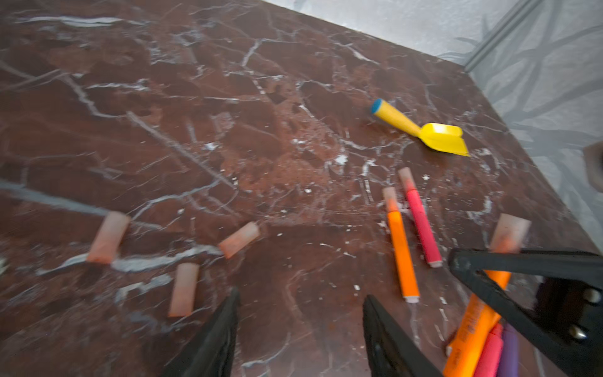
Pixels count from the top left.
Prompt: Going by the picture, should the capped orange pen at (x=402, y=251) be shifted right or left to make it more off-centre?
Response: right

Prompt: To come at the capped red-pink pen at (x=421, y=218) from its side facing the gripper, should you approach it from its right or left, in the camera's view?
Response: left

